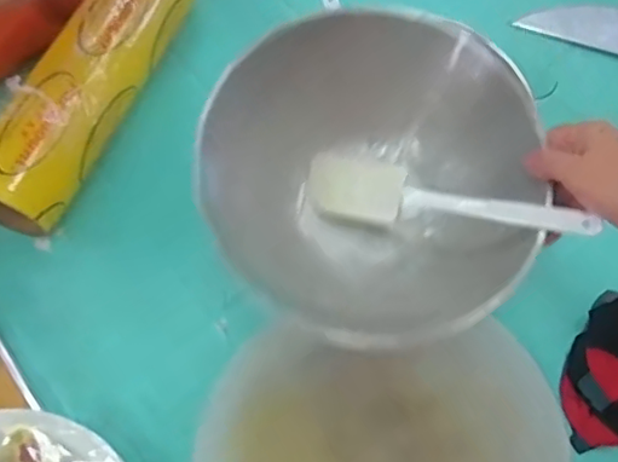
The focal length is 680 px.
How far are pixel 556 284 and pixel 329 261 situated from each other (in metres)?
0.23

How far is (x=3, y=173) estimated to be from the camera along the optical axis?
626 millimetres

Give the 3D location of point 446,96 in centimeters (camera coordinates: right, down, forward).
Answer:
(11.0, -10.7, 53.1)

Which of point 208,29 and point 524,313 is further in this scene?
point 208,29

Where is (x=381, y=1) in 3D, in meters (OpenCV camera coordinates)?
(0.088, -0.275, 0.806)

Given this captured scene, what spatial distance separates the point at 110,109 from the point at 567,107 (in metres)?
0.47

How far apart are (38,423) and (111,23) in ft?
1.25

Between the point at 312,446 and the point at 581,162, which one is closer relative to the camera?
the point at 581,162

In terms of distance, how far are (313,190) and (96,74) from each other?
0.890 feet

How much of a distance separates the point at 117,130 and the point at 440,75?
347 mm

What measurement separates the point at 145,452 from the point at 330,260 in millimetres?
227

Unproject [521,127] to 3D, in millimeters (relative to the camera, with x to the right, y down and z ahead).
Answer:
(157, -76, 485)

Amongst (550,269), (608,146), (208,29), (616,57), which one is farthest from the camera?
(208,29)

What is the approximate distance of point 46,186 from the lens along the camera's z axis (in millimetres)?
639

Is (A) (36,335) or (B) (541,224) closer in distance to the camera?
(B) (541,224)

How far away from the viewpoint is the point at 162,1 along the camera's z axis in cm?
73.5

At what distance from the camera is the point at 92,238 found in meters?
0.69

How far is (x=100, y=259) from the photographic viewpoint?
2.251 feet

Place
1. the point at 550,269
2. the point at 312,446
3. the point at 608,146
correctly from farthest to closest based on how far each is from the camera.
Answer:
1. the point at 550,269
2. the point at 312,446
3. the point at 608,146

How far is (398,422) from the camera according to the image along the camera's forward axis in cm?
56.2

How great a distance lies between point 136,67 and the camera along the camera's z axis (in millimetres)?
717

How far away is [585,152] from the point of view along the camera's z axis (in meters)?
0.43

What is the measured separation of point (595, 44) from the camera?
73.5 centimetres
